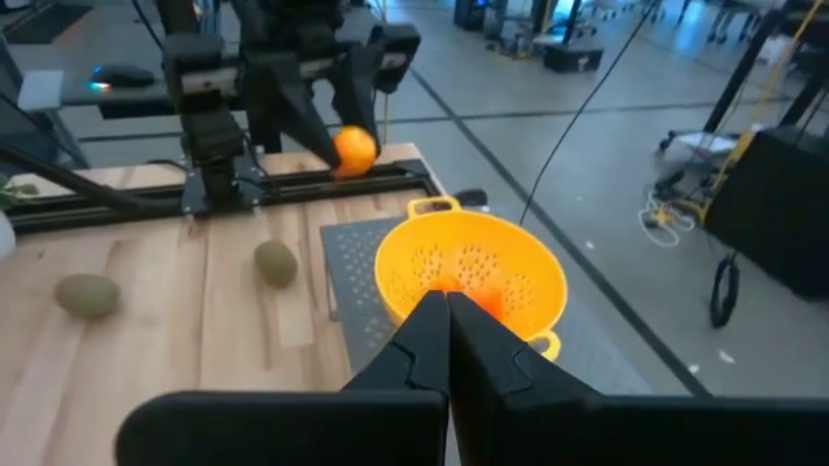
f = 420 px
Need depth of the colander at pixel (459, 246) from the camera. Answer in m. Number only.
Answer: 0.405
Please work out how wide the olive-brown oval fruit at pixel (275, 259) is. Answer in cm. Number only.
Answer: 6.8
